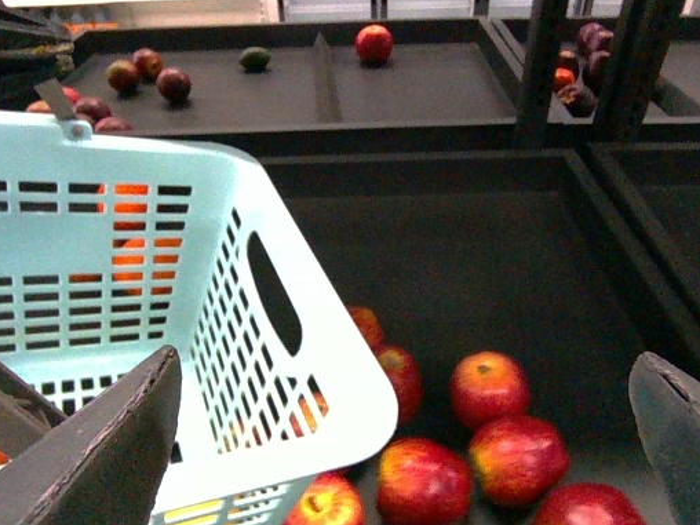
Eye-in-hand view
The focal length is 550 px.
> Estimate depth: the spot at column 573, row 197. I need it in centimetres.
The camera is 86.3 cm from the spot at column 573, row 197.
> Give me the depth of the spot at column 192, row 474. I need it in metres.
The spot at column 192, row 474 sits about 0.199 m away.
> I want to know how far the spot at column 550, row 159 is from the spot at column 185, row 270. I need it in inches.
Estimated: 26.0 in.
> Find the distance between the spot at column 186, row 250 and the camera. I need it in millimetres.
That's 441 mm.
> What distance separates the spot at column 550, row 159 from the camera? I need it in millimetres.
That's 887 mm.
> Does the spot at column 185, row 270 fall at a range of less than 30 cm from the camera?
no
